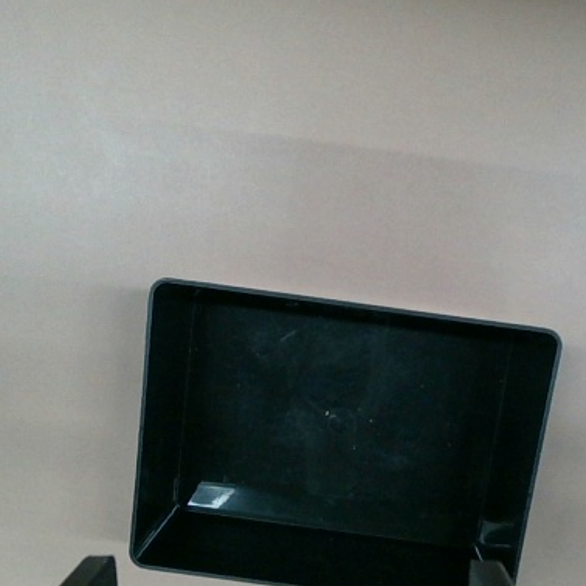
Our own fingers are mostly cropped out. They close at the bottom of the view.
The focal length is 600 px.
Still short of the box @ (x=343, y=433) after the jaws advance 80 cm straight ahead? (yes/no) No
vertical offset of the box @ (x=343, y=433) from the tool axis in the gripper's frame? You'd move 60 mm down.
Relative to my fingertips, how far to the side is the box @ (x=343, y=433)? Roughly 19 mm to the right.
